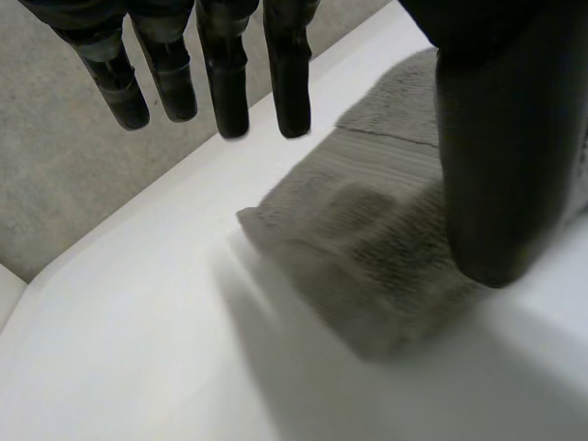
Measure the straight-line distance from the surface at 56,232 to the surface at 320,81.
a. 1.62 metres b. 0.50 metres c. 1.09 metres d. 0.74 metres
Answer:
b. 0.50 metres
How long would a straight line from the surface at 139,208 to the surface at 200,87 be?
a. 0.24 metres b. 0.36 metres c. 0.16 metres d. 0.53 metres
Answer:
a. 0.24 metres
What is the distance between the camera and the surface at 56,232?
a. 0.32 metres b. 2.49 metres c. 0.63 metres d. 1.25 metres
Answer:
c. 0.63 metres
